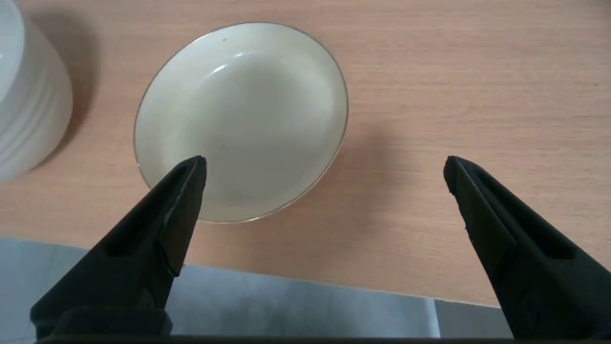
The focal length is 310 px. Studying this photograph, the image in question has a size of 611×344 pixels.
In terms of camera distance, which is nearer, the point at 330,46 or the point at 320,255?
the point at 320,255

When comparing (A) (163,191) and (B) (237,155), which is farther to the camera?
(B) (237,155)

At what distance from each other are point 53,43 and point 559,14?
0.403 metres

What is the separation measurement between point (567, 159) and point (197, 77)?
0.240 m

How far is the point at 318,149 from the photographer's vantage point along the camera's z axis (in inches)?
8.00

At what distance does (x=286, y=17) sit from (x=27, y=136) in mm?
197

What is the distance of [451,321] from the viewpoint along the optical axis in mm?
165

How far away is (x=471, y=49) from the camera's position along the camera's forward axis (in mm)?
221

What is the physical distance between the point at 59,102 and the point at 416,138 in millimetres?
238

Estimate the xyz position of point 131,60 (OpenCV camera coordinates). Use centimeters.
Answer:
(-14.2, -9.0, 25.4)

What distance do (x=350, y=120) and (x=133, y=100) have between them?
165 mm

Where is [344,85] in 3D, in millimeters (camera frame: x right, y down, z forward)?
(25, -55, 201)

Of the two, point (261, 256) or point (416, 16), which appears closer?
point (261, 256)

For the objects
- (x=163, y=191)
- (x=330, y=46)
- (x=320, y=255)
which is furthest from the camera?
(x=330, y=46)

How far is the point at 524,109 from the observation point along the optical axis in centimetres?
19.9

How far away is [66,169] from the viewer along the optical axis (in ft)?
0.725

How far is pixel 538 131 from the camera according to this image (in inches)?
7.56

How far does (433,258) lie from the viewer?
17.2 centimetres

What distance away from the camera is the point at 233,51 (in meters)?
0.221

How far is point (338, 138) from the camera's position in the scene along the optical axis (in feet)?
0.668

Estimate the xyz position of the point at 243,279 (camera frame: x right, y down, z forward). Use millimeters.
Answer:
(-36, 63, 184)

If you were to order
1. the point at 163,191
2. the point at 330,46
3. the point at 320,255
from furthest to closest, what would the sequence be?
the point at 330,46, the point at 320,255, the point at 163,191

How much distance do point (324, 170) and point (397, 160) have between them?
4.6cm
